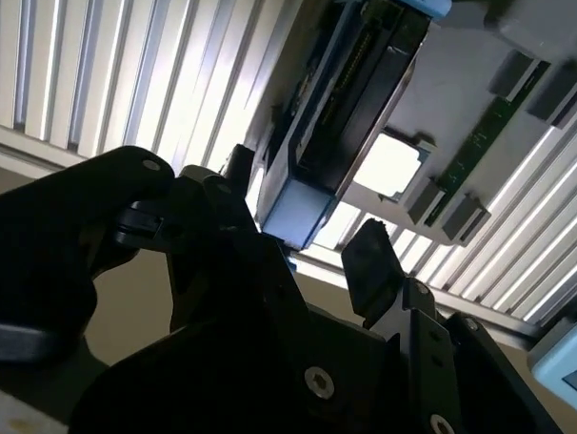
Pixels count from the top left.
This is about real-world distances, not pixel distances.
<question>What's the as-the-crow-flies distance from the spot at pixel (509,89) to the spot at pixel (510,170)?</question>
<answer>Approximately 0.075 metres.</answer>
<question>What is the depth value of the spot at pixel (374,20)?</question>
<answer>Approximately 0.115 metres.</answer>
<question>Farther one, the spot at pixel (71,196) or the spot at pixel (150,19)?</question>
<answer>The spot at pixel (150,19).</answer>
<question>Quick one: depth of the spot at pixel (432,386)?</question>
<answer>Approximately 0.077 metres.</answer>
<question>Is it the case that the spot at pixel (509,89) is closer to the camera than the spot at pixel (117,132)? Return a boolean.</question>
<answer>True</answer>
<question>Give the 3D distance separating the spot at pixel (150,19) and the spot at pixel (374,20).</question>
<answer>Approximately 0.194 metres.</answer>
